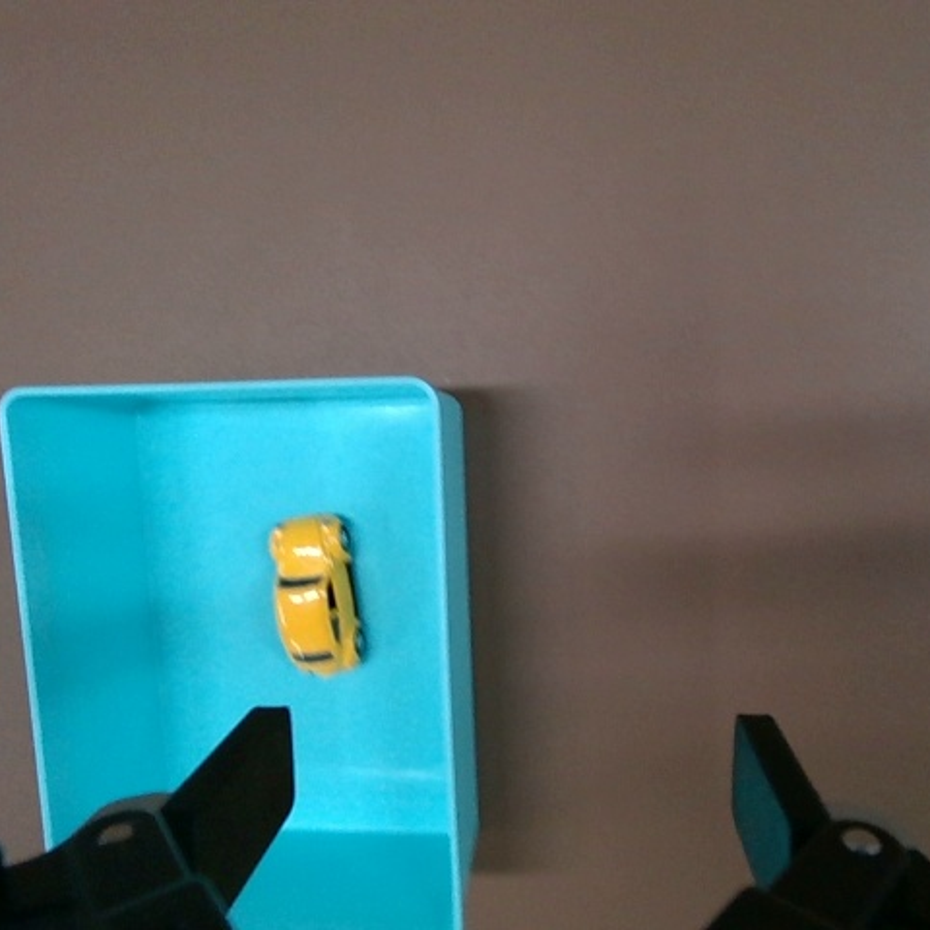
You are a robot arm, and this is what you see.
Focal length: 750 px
Prompt: Approach-axis distance from fingertips to the yellow beetle car at [316, 611], please.
Response: 11.8 in

Prompt: Find the left/right offset of the turquoise bin at [150, 493] relative to the tips of the gripper.
Response: 10.4 in left

Prompt: Would the hand remain short of the turquoise bin at [150, 493] following a 6 in forward move along its axis?
Response: Yes

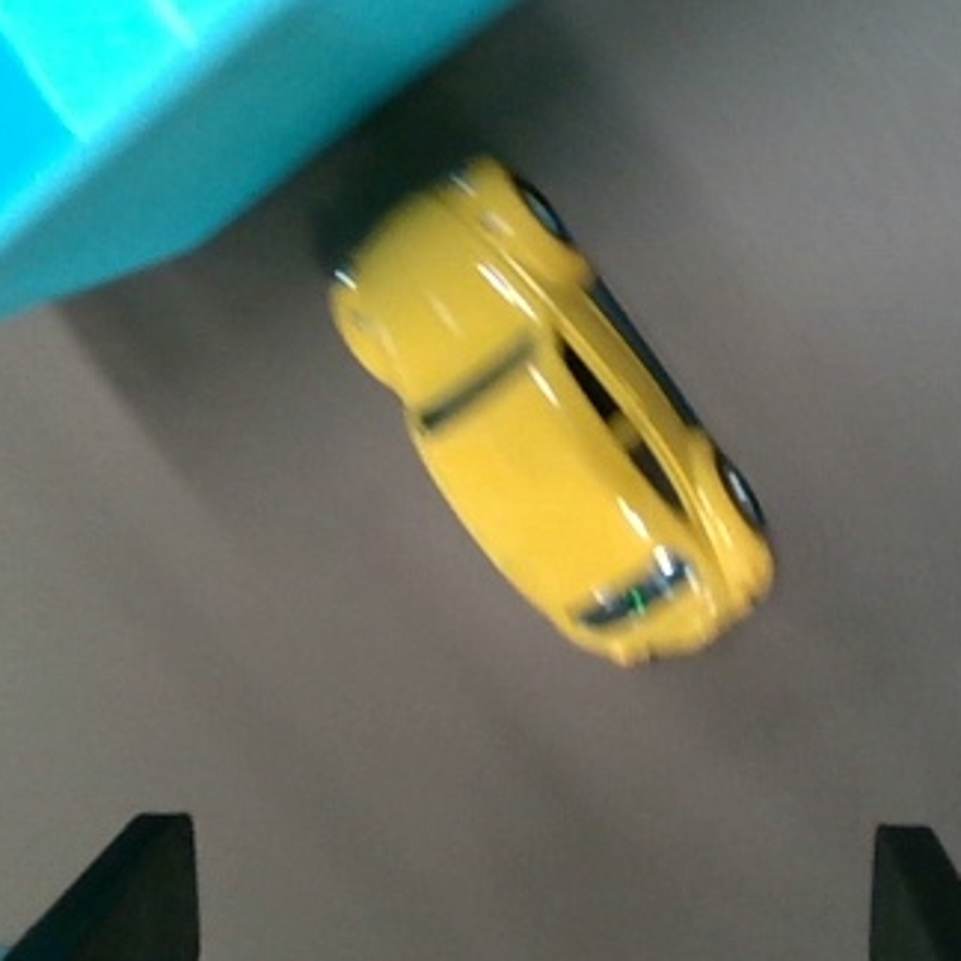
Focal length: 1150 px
Prompt: Approach-axis distance from fingertips to the yellow beetle car at [562, 443], please.
Response: 2.1 in

